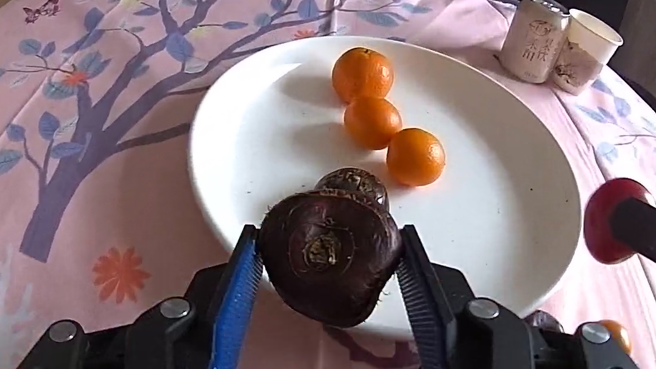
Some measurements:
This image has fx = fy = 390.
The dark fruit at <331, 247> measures 4.1 centimeters across.
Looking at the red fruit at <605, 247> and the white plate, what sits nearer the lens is the red fruit.
